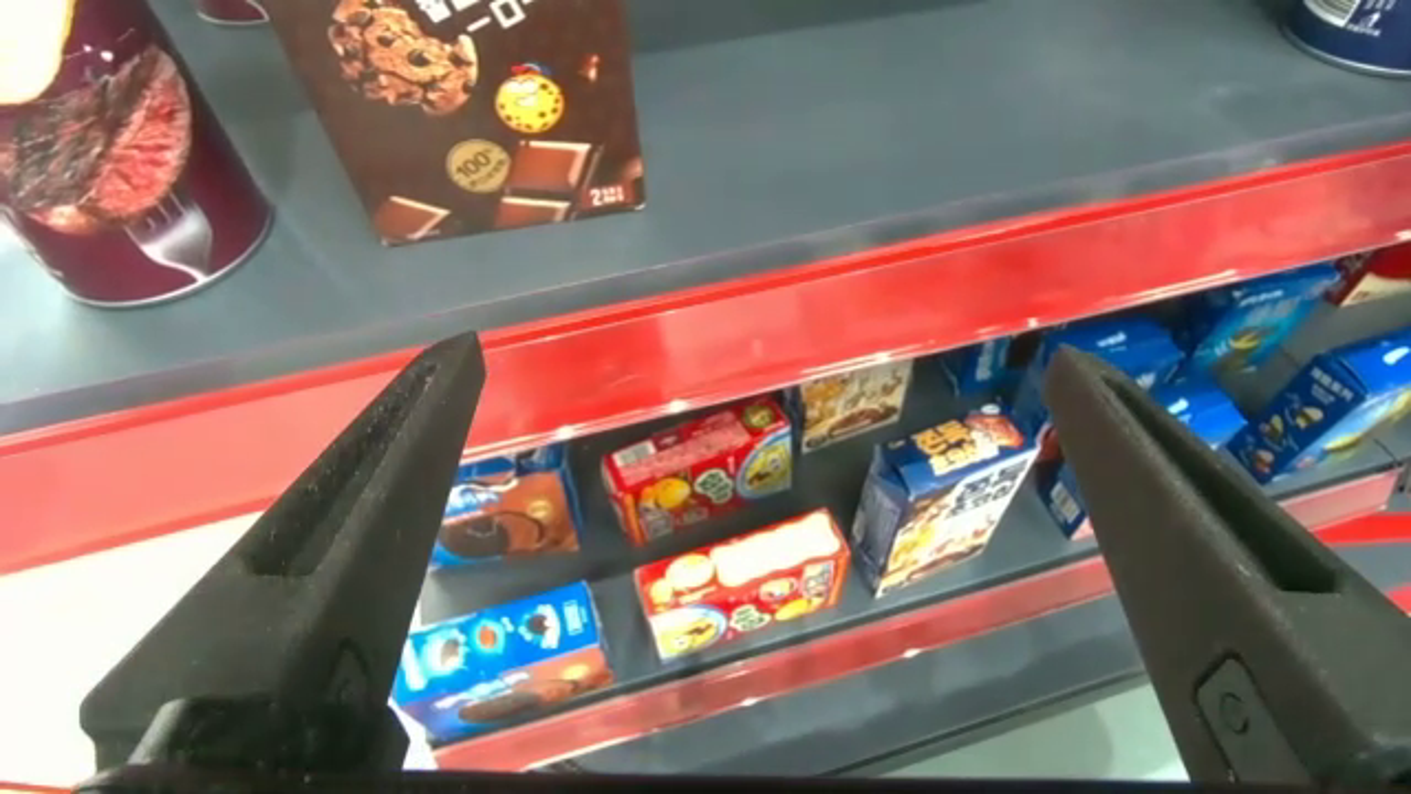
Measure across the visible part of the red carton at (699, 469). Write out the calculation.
Physical size ≈ 15.7 cm
Edge pixels: (614, 502), (789, 435)
Apparent size = √((789 − 614)² + (502 − 435)²) = 187 px
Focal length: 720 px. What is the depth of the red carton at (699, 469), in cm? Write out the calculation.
Distance from the camera = focal length × physical size / apparent size = 720 × 15.7 / 187 = 60.4 cm
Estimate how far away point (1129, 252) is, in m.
0.278
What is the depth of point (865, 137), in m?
0.292
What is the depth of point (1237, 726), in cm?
7.9
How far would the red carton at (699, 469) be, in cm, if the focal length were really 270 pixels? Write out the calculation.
Distance from the camera = focal length × physical size / apparent size = 270 × 15.7 / 187 = 22.7 cm
